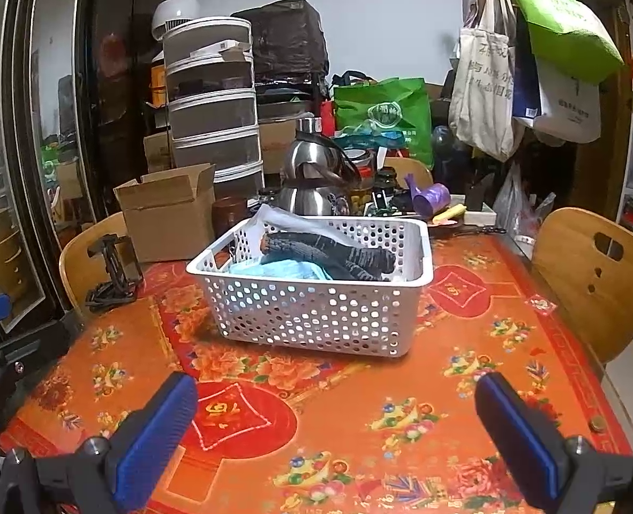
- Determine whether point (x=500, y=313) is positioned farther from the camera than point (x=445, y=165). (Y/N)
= N
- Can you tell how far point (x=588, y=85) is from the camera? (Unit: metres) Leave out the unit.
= 0.606
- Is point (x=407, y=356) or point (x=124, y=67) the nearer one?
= point (x=407, y=356)
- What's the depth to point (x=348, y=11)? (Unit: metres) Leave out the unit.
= 1.277
